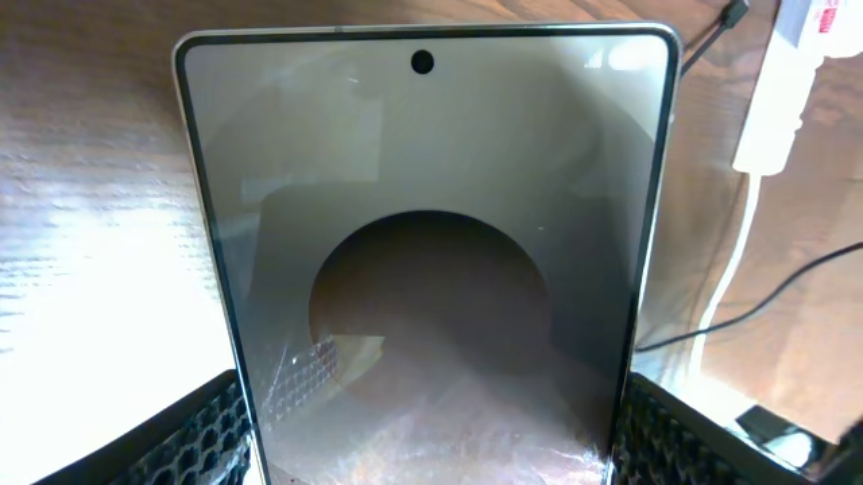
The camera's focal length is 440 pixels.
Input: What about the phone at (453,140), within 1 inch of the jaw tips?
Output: no
